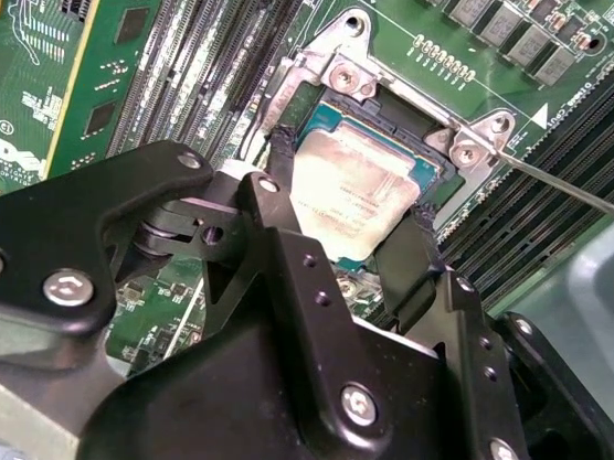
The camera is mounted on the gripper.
Query: How far back from the spot at pixel (482, 96) is the spot at pixel (568, 237) along the optical axis (centimetres)?
Result: 2.8cm
Query: Would you say the spot at pixel (433, 364) or the spot at pixel (187, 74) is farther from the camera?
Result: the spot at pixel (187, 74)
Query: Estimate the camera's range to the spot at pixel (507, 119). Use centimetres.
Result: 13.7cm
Query: Check whether the spot at pixel (215, 199) lies at a greater depth than the spot at pixel (12, 139). Write 1 for yes and 0 for no.
Result: 0
